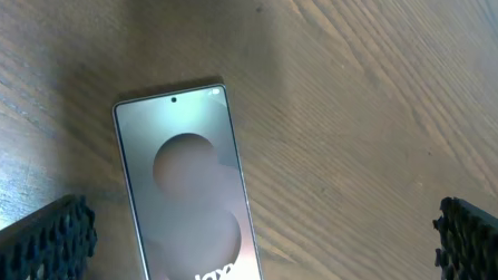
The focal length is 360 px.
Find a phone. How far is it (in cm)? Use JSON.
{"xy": [175, 129], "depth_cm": 24.0}
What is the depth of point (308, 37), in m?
0.32
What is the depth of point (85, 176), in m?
0.22
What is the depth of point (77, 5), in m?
0.22
